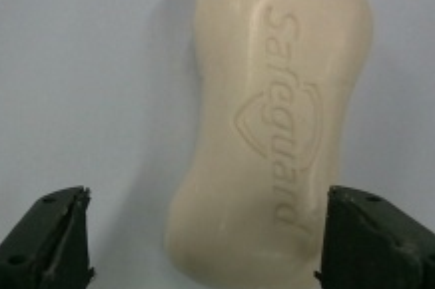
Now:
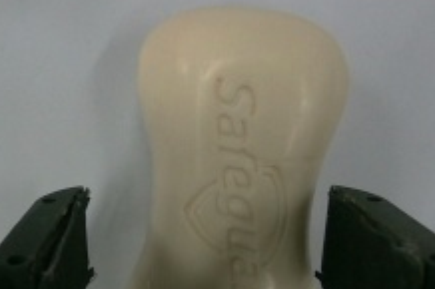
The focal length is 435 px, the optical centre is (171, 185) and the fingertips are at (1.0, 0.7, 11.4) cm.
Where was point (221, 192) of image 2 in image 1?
[267, 104]
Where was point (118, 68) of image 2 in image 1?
[171, 18]
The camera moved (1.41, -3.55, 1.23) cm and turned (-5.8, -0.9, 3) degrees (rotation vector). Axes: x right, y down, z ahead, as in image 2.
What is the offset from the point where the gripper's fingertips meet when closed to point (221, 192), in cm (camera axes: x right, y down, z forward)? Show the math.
Same point in image 1: (267, 104)
Lens distortion: small
Without the rotation = (267, 104) rotated by (5.8, 0.9, -3) degrees = (271, 52)
Parallax in y = 52 - 192 = -140 px
Pixels from centre = 52 - 185 = -133 px
Depth = (focal length * move down - pixels from centre * move ahead) / parallax = (435 * (-3.55) - (-133) * 1.23) / (-140) = (-1544.25 - (-163.59)) / (-140) = -1380.66 / (-140) = 9.9 cm
Right of the camera = (x - centre x) * depth / focal length = (221 - 171) * 9.9 / 435 = 1.1 cm
Down from the camera = (y - centre y) * depth / focal length = (192 - 185) * 9.9 / 435 = 0.2 cm
From the fingertips = (right, down, depth) - fingertips = (1.1, 0.2, 9.9) - (1.0, 0.7, 11.4) = (0.1, -0.5, -1.5) cm
Would closing now pinch that exact spot? maybe
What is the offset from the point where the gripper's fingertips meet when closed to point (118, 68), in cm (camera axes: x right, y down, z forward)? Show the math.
Same point in image 1: (171, 18)
Lens distortion: small
Without the rotation = (171, 18) rotated by (5.8, 0.9, -3) degrees = (168, -35)
Parallax in y = -35 - 68 = -103 px
Pixels from centre = -35 - 185 = -220 px
Depth = (focal length * move down - pixels from centre * move ahead) / parallax = (435 * (-3.55) - (-220) * 1.23) / (-103) = (-1544.25 - (-270.6)) / (-103) = -1273.65 / (-103) = 12.4 cm
Right of the camera = (x - centre x) * depth / focal length = (118 - 171) * 12.4 / 435 = -1.5 cm
Down from the camera = (y - centre y) * depth / focal length = (68 - 185) * 12.4 / 435 = -3.3 cm
From the fingertips = (right, down, depth) - fingertips = (-1.5, -3.3, 12.4) - (1.0, 0.7, 11.4) = (-2.5, -4.0, 1.0) cm
Would closing now pinch that exact spot? no
